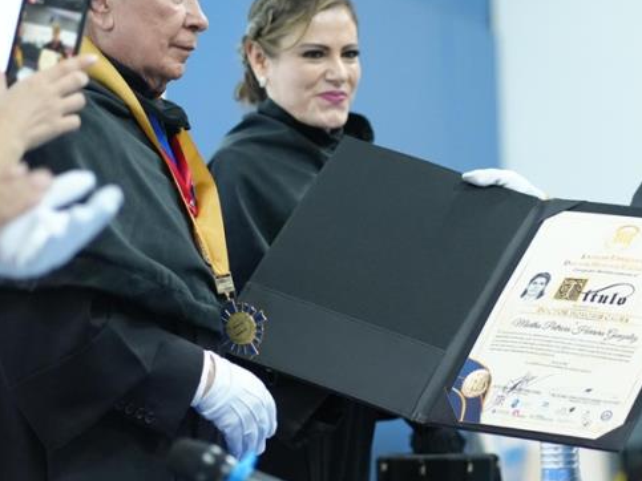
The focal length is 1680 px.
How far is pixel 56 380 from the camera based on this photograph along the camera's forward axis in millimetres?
2914

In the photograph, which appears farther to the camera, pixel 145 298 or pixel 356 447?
pixel 356 447

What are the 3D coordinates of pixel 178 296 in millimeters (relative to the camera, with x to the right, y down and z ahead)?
(-252, 100, 2997)

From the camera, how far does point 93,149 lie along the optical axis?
9.89 ft

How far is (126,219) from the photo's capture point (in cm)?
301

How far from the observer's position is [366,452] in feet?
14.3

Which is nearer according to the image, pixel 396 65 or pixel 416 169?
pixel 416 169

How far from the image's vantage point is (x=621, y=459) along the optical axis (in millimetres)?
7847

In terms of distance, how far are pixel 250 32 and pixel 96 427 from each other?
1.82 metres

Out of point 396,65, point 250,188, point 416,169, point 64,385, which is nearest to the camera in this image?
point 64,385

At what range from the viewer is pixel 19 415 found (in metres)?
3.01

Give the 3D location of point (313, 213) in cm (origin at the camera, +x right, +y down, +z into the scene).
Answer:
(-2, -6, 343)

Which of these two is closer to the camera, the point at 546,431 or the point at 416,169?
the point at 546,431

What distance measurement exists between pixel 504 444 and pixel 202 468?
233 inches

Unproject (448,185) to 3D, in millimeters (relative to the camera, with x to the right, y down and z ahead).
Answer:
(264, -114, 3469)

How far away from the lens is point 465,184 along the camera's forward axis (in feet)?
11.4

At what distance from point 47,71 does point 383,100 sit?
5.08 m

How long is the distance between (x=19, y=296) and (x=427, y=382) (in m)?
0.75

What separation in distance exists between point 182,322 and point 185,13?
65cm

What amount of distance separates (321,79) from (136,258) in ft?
5.24

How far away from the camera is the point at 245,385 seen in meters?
3.03

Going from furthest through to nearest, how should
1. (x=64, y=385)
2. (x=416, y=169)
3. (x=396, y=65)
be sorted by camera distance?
(x=396, y=65) → (x=416, y=169) → (x=64, y=385)

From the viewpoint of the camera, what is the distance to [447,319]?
10.5 feet
